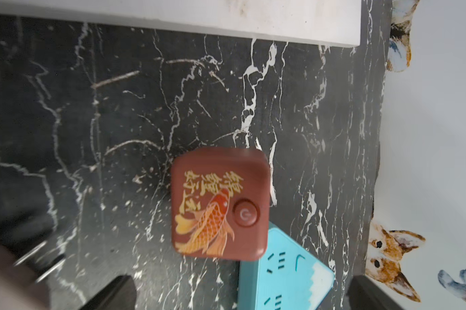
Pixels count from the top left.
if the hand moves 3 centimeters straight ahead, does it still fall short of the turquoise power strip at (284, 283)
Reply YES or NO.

YES

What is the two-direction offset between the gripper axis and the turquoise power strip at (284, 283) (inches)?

right: 1.5 inches and down: 4.0 inches

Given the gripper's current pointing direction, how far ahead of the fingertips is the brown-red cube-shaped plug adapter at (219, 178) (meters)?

0.038 meters

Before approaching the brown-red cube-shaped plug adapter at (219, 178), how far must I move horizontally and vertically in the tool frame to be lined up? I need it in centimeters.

left: 1.2 centimeters and up: 2.8 centimeters

